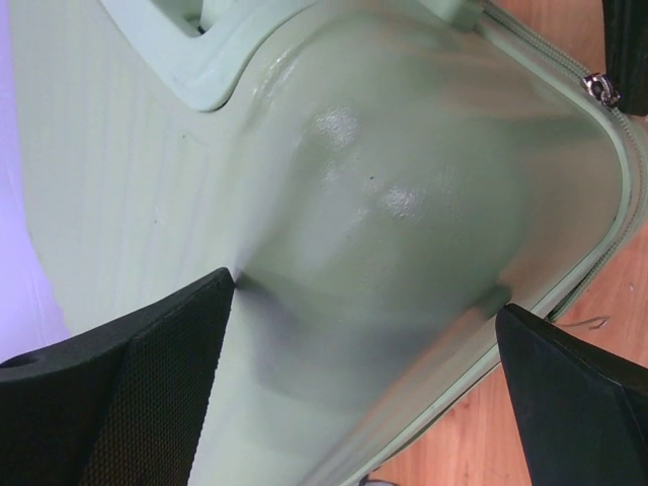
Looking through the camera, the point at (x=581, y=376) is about 0.083 metres away.
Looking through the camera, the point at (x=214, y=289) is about 0.133 metres away.
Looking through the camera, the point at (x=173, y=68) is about 0.154 metres away.
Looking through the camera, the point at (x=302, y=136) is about 0.119 metres away.
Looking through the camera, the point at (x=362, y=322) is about 0.123 metres away.
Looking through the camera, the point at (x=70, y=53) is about 0.250 metres away.
